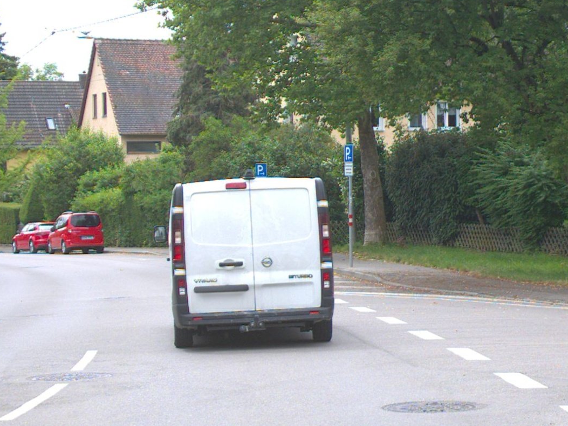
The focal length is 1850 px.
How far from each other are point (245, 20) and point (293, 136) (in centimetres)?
1426

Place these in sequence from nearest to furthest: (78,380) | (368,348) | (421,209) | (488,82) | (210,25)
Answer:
(78,380)
(368,348)
(488,82)
(210,25)
(421,209)

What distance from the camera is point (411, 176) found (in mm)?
55286

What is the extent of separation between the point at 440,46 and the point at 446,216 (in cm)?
1950

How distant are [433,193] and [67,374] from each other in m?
36.7

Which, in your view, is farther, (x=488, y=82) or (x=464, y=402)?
(x=488, y=82)

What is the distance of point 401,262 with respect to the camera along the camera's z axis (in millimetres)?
45979

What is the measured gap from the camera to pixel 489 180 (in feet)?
171

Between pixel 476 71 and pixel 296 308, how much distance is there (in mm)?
16264

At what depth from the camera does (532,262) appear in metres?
41.7

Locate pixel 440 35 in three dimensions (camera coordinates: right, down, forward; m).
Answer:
(3.09, -3.47, 36.46)

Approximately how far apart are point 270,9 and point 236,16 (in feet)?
3.78

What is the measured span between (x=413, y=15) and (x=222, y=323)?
17232 mm

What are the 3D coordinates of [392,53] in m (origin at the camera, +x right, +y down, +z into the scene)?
(2.17, -3.16, 36.90)

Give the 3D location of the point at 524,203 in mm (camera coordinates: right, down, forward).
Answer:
(6469, -255, 49575)

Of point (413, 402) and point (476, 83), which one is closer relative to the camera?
point (413, 402)

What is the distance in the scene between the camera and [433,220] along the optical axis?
180ft

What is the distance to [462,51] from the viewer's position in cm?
3558

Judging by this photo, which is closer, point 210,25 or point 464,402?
point 464,402

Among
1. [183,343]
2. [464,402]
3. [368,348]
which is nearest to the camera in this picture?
[464,402]

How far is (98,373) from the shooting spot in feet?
59.4

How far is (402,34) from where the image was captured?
37.9 m

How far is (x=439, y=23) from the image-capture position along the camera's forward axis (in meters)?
35.8
